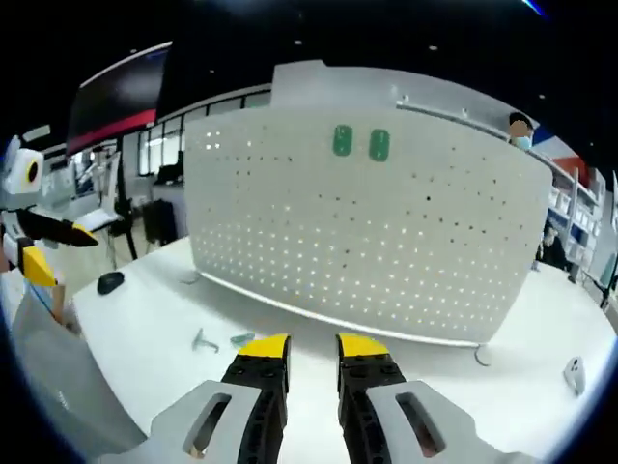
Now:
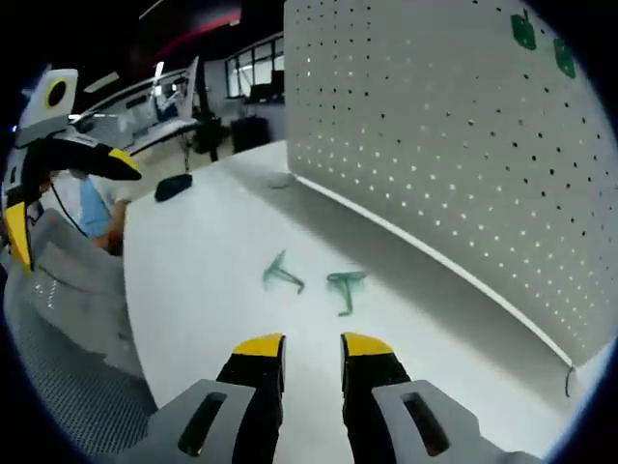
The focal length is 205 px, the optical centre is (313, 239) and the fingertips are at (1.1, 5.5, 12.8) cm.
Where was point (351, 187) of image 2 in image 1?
[245, 277]
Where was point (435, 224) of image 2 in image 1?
[311, 297]
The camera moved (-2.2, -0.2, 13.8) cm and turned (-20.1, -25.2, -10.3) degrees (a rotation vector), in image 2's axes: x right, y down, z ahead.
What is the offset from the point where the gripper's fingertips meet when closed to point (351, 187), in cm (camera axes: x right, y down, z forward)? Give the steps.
Same point in image 1: (245, 277)
Lens distortion: too large to triangulate
Depth ~ 30.0 cm
Right of the camera ~ 5.7 cm
Down from the camera ~ -7.9 cm
From the fingertips = (right, down, depth) - fingertips = (5.7, -7.9, 30.0) - (1.1, 5.5, 12.8) = (4.6, -13.4, 17.2) cm
Between the fingers? no
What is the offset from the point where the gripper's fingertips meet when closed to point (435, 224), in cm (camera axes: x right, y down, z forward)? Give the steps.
Same point in image 1: (311, 297)
Lens distortion: too large to triangulate
Depth ~ 22.1 cm
Right of the camera ~ 15.2 cm
Down from the camera ~ -1.8 cm
From the fingertips = (right, down, depth) - fingertips = (15.2, -1.8, 22.1) - (1.1, 5.5, 12.8) = (14.1, -7.3, 9.3) cm
Between the fingers? no
